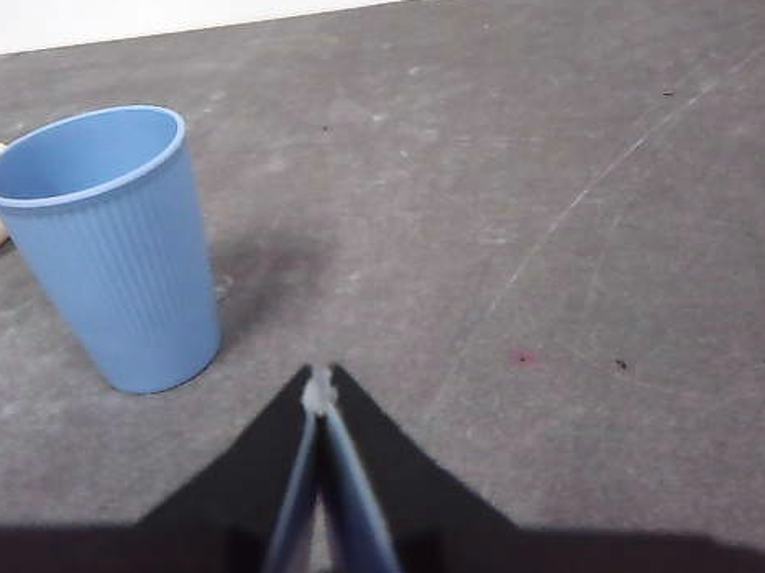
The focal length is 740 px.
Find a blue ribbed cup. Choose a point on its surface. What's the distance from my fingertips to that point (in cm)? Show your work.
Where the fingertips would meet: pixel (320, 383), depth ≈ 13.4 cm
Blue ribbed cup: pixel (91, 192), depth ≈ 25.9 cm
Forward = object depth - fingertip depth = 25.9 - 13.4 = 12.5 cm
Right of the fingertips ≈ -8.1 cm
Down from the fingertips ≈ -4.3 cm
Straight-line distance = √(forward² + right² + down²) = √(12.5² + (-8.1)² + (-4.3)²) = 15.5 cm
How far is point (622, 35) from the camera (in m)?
0.56
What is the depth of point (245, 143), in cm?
52.6
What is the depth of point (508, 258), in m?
0.36
